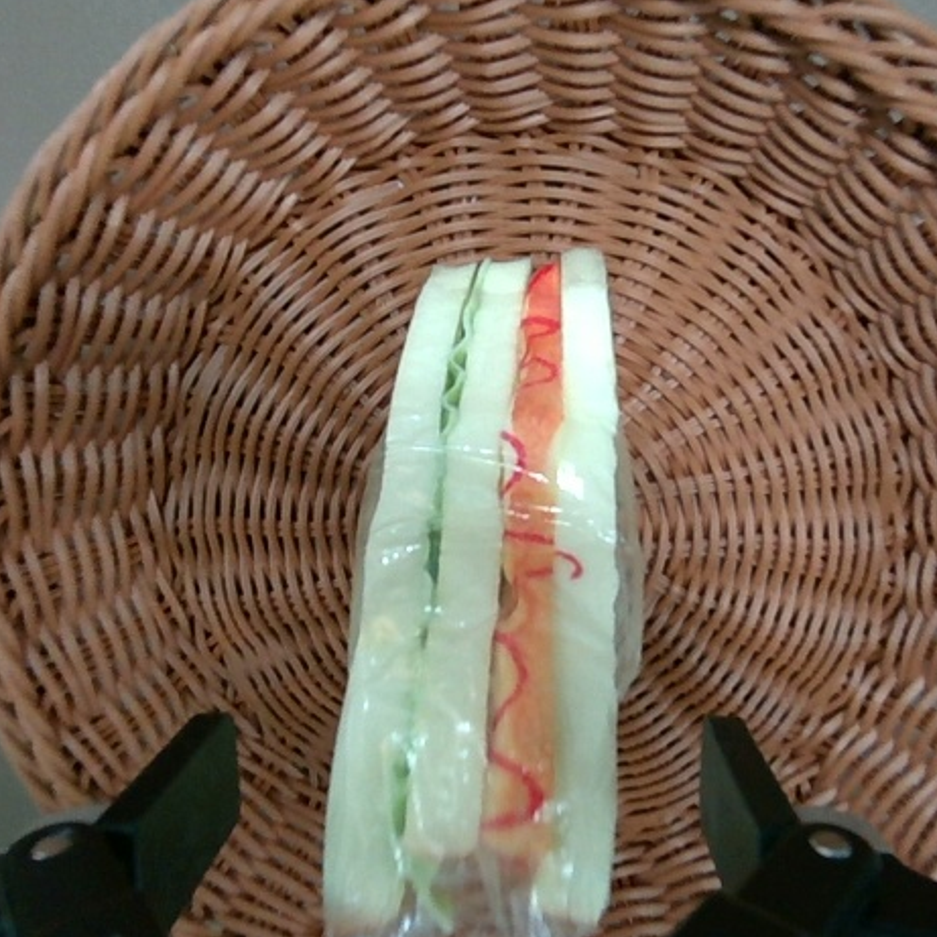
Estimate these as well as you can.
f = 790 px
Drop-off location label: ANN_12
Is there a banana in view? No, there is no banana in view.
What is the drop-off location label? The drop-off location label is ANN_12.
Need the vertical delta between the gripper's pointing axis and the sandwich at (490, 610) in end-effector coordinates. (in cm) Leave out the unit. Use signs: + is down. -3
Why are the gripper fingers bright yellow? They're black, not yellow.
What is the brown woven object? A wicker basket.
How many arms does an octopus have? Eight arms.
